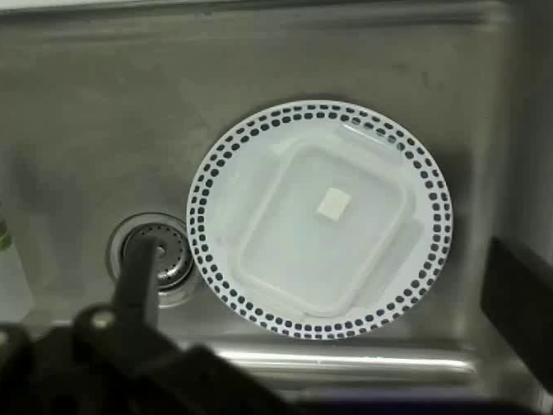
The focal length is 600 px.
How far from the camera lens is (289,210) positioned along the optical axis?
627 mm

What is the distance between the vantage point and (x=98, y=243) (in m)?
0.668

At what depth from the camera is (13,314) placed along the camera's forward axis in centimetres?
68.5

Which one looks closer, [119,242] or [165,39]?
[165,39]

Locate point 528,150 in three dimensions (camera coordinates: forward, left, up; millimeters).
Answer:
(575, -225, 52)

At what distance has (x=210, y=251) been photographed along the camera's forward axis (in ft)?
2.137

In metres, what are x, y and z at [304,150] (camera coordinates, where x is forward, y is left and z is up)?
(0.599, -0.026, 0.056)

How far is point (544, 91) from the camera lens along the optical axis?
0.547 m

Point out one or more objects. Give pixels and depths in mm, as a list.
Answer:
- sink (44, 91): 596 mm

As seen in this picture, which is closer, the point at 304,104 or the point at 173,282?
the point at 304,104

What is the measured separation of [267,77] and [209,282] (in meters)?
0.234

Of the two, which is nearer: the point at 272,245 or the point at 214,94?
the point at 214,94

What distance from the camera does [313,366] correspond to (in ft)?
2.232

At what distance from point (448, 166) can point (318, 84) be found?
0.150 meters

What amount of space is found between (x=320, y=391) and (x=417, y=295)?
14.8 cm

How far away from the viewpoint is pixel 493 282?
165 millimetres

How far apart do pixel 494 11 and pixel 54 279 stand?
536 mm

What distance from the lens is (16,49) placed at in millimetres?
578
